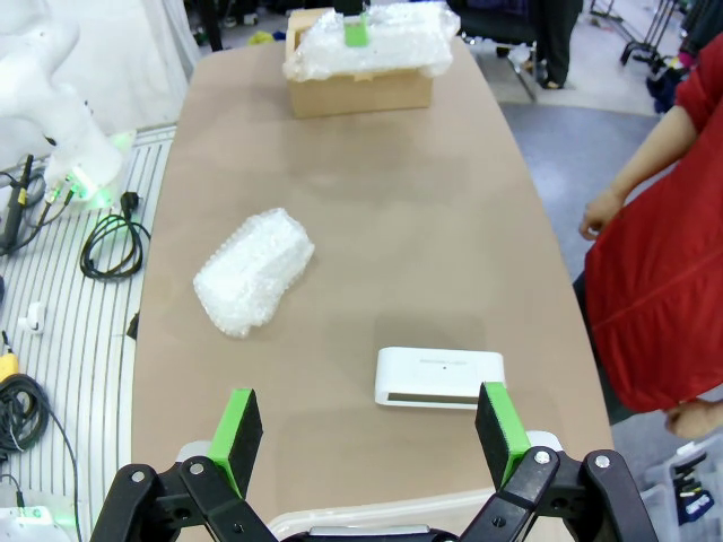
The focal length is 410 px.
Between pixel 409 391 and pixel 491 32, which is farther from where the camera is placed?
pixel 491 32

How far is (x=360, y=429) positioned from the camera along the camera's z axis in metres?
0.444

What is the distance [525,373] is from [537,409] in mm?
48

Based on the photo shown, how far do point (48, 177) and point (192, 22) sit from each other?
2273 millimetres

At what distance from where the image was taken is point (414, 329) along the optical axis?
0.500 metres

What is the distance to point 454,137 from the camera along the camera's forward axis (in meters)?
0.654

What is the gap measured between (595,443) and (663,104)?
293.9cm

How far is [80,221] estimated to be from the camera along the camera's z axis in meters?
0.748

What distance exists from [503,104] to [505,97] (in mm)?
75

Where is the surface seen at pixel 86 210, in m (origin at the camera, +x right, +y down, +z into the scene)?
(-0.603, -0.152, 0.753)

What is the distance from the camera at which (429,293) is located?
522 millimetres

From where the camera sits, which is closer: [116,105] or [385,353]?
[385,353]

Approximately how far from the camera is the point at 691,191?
41.5cm

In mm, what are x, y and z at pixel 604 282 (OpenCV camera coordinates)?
(406, 5, 610)

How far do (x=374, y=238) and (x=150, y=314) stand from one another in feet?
1.066

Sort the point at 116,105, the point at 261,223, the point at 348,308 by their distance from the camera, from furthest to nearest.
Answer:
the point at 116,105, the point at 348,308, the point at 261,223

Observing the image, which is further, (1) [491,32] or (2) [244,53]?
(1) [491,32]

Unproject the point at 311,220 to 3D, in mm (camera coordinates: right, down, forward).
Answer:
(-72, -84, 576)

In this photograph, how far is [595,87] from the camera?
7.505ft

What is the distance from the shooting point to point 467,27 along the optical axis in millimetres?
1931

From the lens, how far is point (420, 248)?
55.2 cm

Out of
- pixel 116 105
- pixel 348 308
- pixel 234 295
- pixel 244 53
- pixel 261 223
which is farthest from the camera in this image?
pixel 116 105

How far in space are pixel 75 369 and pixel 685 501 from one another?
76.95 inches
